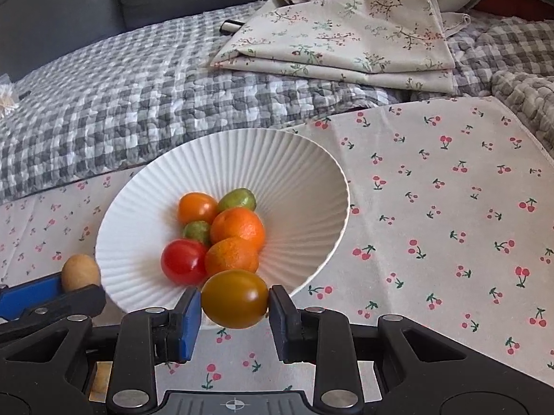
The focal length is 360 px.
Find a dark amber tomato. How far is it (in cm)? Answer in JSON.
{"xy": [234, 298], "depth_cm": 13.4}
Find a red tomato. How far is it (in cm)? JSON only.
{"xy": [184, 261], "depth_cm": 25.5}
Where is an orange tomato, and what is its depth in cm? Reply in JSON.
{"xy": [196, 207], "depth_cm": 31.0}
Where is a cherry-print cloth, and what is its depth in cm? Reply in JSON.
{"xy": [451, 242], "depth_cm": 24.6}
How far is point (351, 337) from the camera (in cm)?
8.0
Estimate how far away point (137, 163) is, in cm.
42.9
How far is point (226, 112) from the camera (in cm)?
40.5
